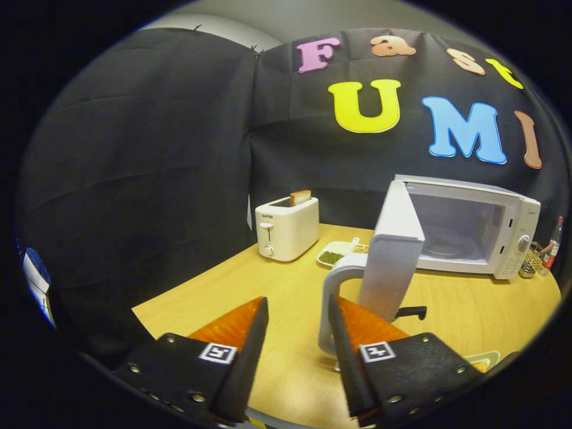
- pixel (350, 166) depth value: 70.9 centimetres
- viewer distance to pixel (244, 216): 91.1 centimetres
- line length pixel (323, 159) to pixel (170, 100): 70.2 centimetres
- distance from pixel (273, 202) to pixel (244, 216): 41.7 centimetres
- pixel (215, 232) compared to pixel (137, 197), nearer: pixel (137, 197)
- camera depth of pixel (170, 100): 53.6 centimetres
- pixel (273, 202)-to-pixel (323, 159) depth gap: 22.3 centimetres
